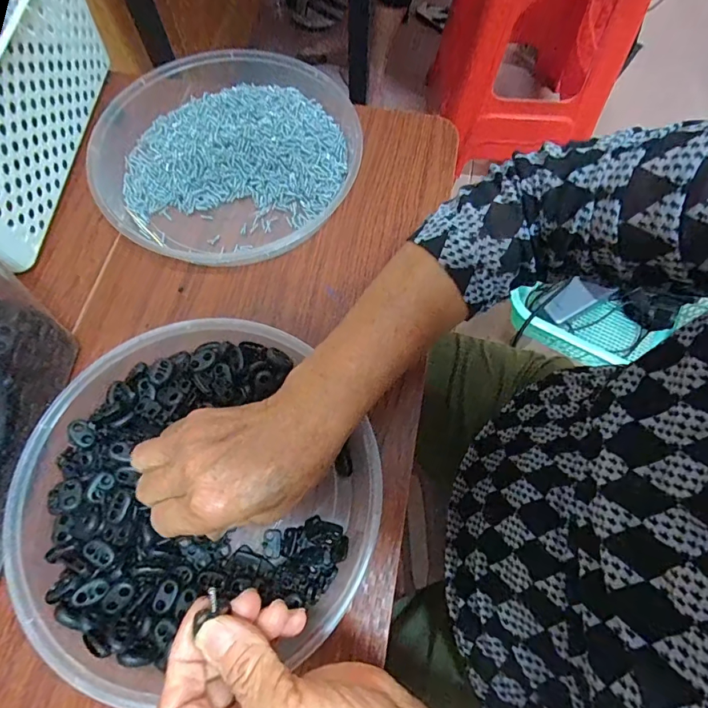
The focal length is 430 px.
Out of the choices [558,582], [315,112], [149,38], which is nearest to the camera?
[558,582]

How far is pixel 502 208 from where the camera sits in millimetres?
259

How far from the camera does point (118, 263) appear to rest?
1.259 ft

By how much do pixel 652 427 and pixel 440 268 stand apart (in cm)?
14.0

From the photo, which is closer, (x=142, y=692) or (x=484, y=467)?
(x=142, y=692)

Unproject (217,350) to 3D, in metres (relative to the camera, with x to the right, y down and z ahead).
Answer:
(-0.100, -0.002, 0.317)

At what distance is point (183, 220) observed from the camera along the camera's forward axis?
40.1 cm

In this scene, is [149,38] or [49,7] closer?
[49,7]

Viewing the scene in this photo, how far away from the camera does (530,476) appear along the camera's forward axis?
0.316m

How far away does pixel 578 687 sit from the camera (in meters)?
0.249

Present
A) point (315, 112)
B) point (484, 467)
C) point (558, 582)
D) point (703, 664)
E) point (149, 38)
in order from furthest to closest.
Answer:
point (149, 38) > point (315, 112) > point (484, 467) > point (558, 582) > point (703, 664)

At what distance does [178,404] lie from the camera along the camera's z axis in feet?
0.970

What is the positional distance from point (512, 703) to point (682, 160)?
0.352 meters

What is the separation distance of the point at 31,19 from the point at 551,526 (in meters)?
0.564

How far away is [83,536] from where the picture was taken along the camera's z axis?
275 mm

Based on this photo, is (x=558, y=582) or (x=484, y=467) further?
(x=484, y=467)

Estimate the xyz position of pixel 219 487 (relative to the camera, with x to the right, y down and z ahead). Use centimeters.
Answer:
(-6.9, 6.8, 22.1)

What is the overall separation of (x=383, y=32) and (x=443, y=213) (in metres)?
1.132

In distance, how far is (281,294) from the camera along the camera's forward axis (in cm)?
37.1

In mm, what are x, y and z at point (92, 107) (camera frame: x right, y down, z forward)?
(-270, -254, 447)

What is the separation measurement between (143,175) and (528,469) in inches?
16.92

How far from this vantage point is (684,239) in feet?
0.660

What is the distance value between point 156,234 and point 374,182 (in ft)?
0.683
